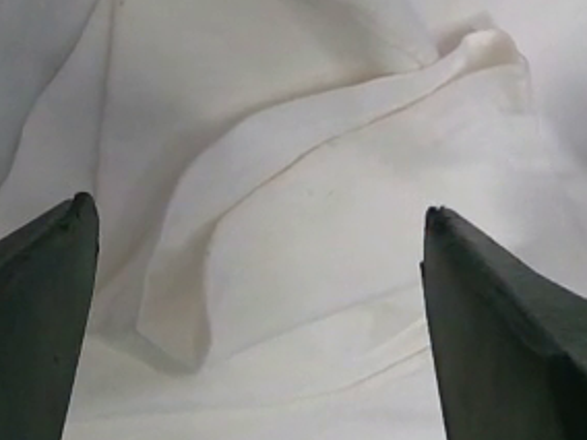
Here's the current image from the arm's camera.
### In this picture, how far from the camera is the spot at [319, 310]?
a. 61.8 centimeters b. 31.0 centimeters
b. 31.0 centimeters

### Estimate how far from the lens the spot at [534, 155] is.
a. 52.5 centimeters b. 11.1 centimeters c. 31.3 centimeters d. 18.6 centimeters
c. 31.3 centimeters

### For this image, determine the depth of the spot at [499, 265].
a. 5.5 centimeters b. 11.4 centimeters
b. 11.4 centimeters

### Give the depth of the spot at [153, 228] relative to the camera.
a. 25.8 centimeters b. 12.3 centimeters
a. 25.8 centimeters

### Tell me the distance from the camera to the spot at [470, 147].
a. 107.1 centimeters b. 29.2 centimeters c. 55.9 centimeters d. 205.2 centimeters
b. 29.2 centimeters

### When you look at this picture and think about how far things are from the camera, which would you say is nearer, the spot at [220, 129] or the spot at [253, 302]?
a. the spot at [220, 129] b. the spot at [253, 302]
a. the spot at [220, 129]

